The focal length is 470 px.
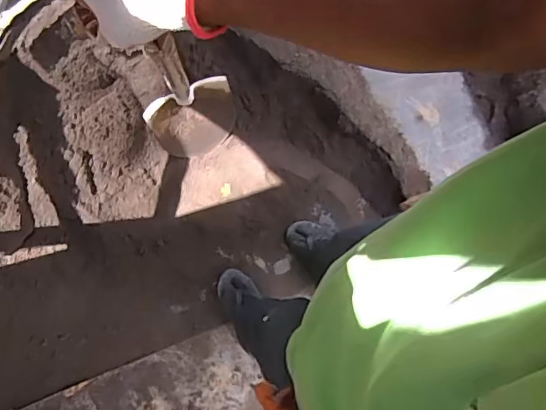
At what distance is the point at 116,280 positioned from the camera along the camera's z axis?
1.278m

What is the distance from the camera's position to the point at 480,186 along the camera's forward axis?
1.128 ft

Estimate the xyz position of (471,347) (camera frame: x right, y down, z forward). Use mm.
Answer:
(103, 74, 295)

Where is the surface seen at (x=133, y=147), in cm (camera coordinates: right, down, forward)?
(-40.4, -16.5, 130.3)

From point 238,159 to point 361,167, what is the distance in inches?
13.58

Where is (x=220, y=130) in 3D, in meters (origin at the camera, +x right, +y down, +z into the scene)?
(-0.155, -0.213, 1.323)

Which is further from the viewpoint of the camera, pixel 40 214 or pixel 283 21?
pixel 40 214

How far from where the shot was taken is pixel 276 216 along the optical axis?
1367 mm

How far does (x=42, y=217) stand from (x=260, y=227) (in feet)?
1.989

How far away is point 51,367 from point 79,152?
57.2 centimetres

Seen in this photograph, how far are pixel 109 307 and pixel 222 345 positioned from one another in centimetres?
32.1

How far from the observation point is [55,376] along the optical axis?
122.5 cm

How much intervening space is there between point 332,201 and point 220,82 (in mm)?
488

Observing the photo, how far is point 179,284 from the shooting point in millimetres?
1306

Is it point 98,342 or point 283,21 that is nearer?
point 283,21

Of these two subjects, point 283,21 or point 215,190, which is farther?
point 215,190

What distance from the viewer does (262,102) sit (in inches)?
53.36

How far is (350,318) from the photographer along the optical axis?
504 millimetres

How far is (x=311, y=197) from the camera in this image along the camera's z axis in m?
1.394

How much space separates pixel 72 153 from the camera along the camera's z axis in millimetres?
1183

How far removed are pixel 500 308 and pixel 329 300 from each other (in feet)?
0.977
